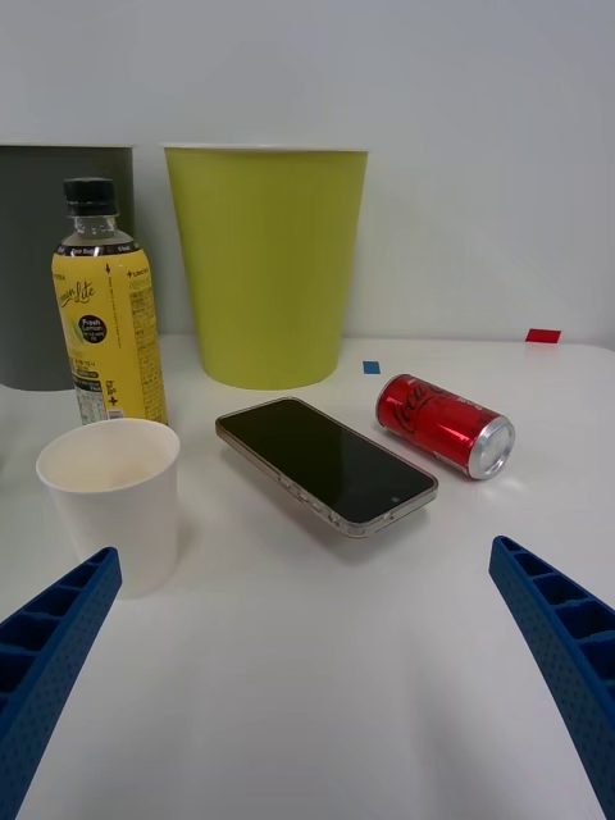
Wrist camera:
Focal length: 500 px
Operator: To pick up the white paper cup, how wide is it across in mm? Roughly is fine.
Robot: About 58 mm.
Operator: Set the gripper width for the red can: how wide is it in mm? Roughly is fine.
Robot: Somewhere near 50 mm.
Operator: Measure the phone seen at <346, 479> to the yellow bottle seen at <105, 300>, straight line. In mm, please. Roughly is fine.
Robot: They're about 195 mm apart.
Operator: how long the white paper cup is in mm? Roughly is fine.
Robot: Roughly 97 mm at its longest.
